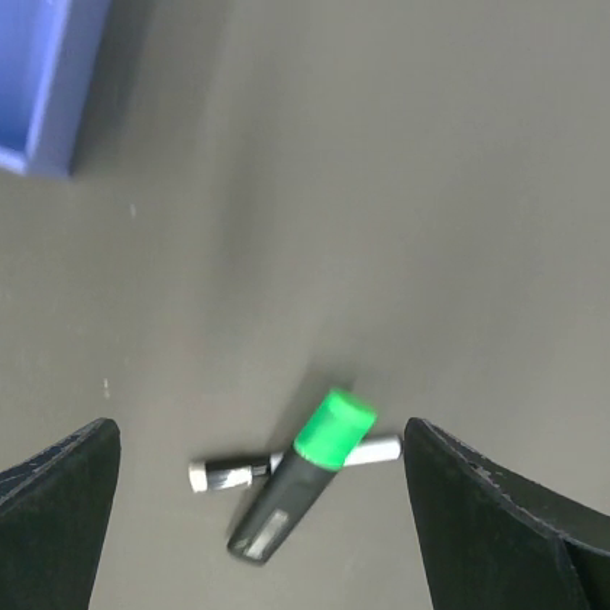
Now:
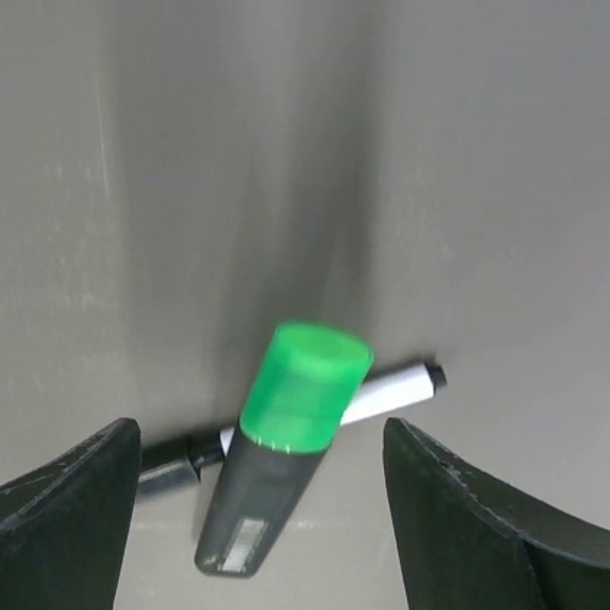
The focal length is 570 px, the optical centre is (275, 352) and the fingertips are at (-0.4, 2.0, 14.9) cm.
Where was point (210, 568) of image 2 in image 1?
[238, 551]
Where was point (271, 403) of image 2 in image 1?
[317, 432]
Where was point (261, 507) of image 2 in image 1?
[290, 504]
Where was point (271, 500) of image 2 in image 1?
[297, 500]
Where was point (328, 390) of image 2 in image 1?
[350, 431]
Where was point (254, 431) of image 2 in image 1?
[303, 447]
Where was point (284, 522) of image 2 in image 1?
[298, 520]
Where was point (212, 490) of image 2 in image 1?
[257, 492]
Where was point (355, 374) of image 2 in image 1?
[367, 424]
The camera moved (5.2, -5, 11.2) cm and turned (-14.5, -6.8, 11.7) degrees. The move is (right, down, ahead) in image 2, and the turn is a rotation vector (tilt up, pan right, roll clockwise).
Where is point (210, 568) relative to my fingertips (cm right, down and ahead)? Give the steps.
In image 1: (238, 551)
Lens distortion: small
Without the rotation = (238, 551) rotated by (14.5, 6.8, -11.7) degrees = (331, 397)
Disparity in y = 397 − 568 = -171 px
Pixels from centre = 397 − 352 = 45 px
Depth = (focal length × move down − pixels from centre × move ahead) / disparity = (570 × (-5) − 45 × 11.2) / (-171) = (-2850 − 504) / (-171) = -3354 / (-171) = 19.6 cm
Right of the camera = (x − centre x) × depth / focal length = (210 − 275) × 19.6 / 570 = -2.2 cm
Down from the camera = (y − centre y) × depth / focal length = (568 − 352) × 19.6 / 570 = 7.4 cm
Offset = (right, down, depth) − fingertips = (-2.2, 7.4, 19.6) − (-0.4, 2.0, 14.9) = (-1.8, 5.4, 4.7) cm
Is that point where the fingertips would close? no
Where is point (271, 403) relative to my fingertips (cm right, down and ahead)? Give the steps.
In image 1: (317, 432)
Lens distortion: small
Without the rotation = (317, 432) rotated by (14.5, 6.8, -11.7) degrees = (387, 271)
Disparity in y = 271 − 403 = -132 px
Pixels from centre = 271 − 352 = -81 px
Depth = (focal length × move down − pixels from centre × move ahead) / disparity = (570 × (-5) − (-81) × 11.2) / (-132) = (-2850 − (-907.2)) / (-132) = -1942.8 / (-132) = 14.7 cm
Right of the camera = (x − centre x) × depth / focal length = (271 − 275) × 14.7 / 570 = -0.1 cm
Down from the camera = (y − centre y) × depth / focal length = (403 − 352) × 14.7 / 570 = 1.3 cm
Offset = (right, down, depth) − fingertips = (-0.1, 1.3, 14.7) − (-0.4, 2.0, 14.9) = (0.3, -0.7, -0.2) cm
Is that point where the fingertips would close? yes
